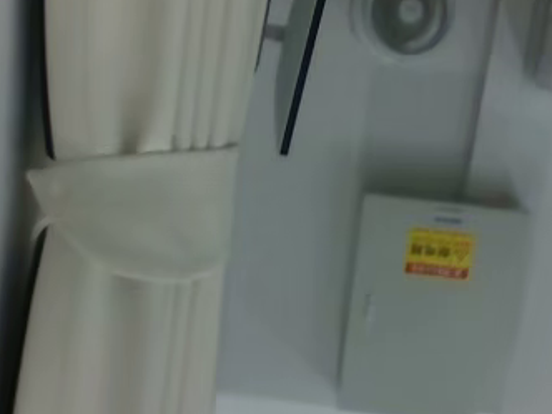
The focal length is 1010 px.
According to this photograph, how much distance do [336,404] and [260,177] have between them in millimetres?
684

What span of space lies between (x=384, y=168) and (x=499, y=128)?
310mm

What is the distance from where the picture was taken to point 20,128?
0.750 metres

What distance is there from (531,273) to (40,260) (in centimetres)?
213.2

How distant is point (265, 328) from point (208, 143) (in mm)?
2090

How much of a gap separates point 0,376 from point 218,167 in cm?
23.6

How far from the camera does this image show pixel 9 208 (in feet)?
2.452

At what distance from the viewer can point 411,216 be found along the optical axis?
267.7 centimetres

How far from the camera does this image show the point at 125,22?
0.711 metres

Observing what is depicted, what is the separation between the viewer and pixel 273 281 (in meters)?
2.796

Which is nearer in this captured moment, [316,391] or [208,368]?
[208,368]

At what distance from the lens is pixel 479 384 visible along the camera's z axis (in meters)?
2.764

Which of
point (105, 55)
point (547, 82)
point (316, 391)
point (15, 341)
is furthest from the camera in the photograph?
point (316, 391)

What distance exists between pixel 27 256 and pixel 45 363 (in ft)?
0.298

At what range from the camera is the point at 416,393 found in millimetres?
2788

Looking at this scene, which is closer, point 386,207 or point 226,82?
point 226,82

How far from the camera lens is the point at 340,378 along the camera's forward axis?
2.820 metres

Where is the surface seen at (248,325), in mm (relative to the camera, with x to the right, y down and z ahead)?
(-77, 333, 2831)

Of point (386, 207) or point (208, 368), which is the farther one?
point (386, 207)

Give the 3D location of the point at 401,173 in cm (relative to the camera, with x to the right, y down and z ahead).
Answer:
(33.3, -8.8, 269.4)

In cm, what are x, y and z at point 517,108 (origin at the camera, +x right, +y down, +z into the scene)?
(62.1, -25.1, 262.8)

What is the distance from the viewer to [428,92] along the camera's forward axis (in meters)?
2.643

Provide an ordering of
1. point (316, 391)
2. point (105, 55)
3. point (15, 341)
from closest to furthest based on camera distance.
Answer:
point (105, 55), point (15, 341), point (316, 391)
